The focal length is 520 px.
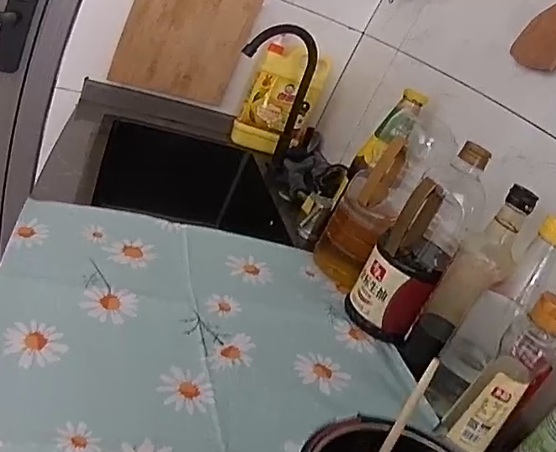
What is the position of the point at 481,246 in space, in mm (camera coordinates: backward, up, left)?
(-516, -18, -212)

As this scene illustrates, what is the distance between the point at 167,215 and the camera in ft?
3.595

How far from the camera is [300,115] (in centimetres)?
108.5

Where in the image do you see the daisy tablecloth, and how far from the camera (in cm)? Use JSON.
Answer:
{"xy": [80, 316], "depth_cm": 46.6}

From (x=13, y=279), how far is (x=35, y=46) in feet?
2.287

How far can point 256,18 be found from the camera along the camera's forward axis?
1.037m

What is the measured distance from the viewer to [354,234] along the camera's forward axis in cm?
67.8

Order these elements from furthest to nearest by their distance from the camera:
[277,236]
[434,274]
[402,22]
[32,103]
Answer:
[32,103]
[402,22]
[277,236]
[434,274]

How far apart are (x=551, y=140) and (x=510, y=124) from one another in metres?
0.078

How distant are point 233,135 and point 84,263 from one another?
604 millimetres

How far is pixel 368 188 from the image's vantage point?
660 millimetres

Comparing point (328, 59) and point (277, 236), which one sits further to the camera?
point (328, 59)

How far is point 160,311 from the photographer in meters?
0.517

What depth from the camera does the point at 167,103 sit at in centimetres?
105.9

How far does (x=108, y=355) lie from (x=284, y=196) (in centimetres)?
53.9

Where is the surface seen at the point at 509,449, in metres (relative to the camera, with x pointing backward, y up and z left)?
(-0.423, -0.209, -0.215)

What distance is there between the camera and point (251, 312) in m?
0.568

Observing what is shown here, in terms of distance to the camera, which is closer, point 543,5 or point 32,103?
point 543,5
